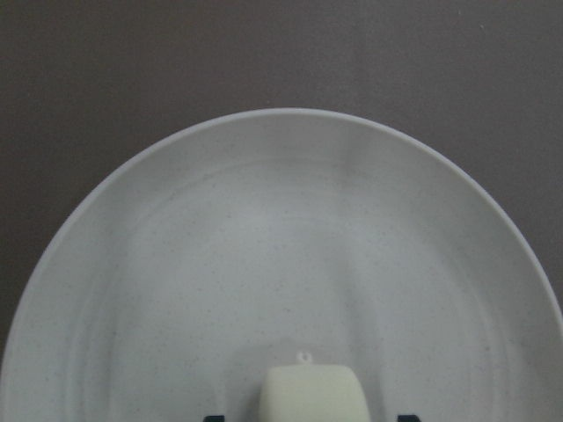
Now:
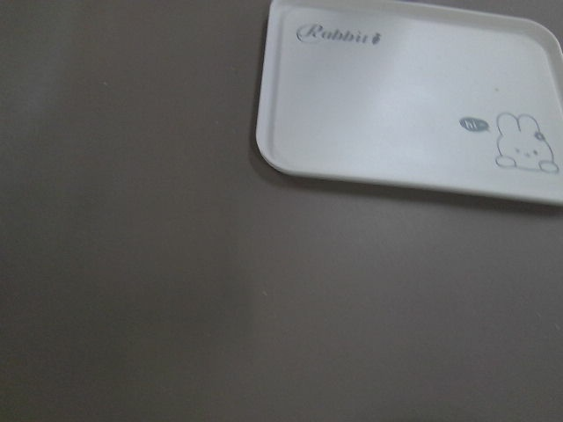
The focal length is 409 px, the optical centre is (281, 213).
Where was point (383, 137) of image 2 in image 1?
out of view
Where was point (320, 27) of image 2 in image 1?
out of view
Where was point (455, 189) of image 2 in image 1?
out of view
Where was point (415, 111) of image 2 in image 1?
out of view
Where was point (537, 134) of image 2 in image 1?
out of view
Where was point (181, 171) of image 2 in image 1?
out of view
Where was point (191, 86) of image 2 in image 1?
out of view
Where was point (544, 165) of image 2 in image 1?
out of view
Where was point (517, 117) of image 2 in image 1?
out of view
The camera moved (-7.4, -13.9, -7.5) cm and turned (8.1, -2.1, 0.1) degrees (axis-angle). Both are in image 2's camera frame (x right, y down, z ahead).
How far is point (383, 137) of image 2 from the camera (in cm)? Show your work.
Match in image 1: out of view, so can't triangulate
Depth by eye ≈ 36.3 cm
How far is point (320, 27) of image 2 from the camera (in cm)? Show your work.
Match in image 1: out of view, so can't triangulate
Depth by eye ≈ 41.5 cm
